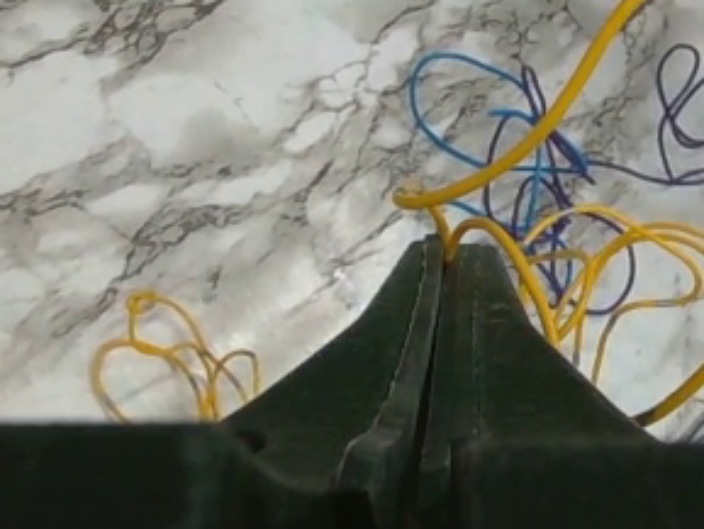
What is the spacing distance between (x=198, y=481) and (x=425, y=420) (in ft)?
0.161

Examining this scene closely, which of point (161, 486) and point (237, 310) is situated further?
point (237, 310)

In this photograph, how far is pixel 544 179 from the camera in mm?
348

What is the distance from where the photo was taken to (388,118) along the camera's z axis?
1.138ft

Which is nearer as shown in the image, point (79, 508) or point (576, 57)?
point (79, 508)

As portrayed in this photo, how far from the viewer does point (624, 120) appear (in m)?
0.389

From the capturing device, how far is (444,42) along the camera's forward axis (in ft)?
1.204

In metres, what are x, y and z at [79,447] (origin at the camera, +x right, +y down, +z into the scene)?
(-0.009, 0.006, 0.035)

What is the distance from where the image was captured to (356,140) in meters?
0.339

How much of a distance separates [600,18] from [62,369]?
0.262 m

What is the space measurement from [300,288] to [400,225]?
0.044 metres

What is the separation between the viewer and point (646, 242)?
37.1cm

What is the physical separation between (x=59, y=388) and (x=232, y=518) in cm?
25.3

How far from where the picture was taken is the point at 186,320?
0.298 meters

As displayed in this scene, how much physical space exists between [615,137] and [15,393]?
24.1cm

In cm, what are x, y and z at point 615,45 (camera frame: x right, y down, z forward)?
(11.5, -9.6, 40.2)

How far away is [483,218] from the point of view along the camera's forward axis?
336 millimetres

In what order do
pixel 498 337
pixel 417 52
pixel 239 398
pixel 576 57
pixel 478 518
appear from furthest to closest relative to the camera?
pixel 576 57 > pixel 417 52 > pixel 239 398 > pixel 498 337 > pixel 478 518

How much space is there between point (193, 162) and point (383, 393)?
0.237 metres

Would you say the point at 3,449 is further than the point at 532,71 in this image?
No

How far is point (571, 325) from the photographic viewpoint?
0.342 metres

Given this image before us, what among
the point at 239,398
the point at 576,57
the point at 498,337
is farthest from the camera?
the point at 576,57

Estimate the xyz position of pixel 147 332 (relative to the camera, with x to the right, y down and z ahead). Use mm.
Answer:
(-58, 19, 293)
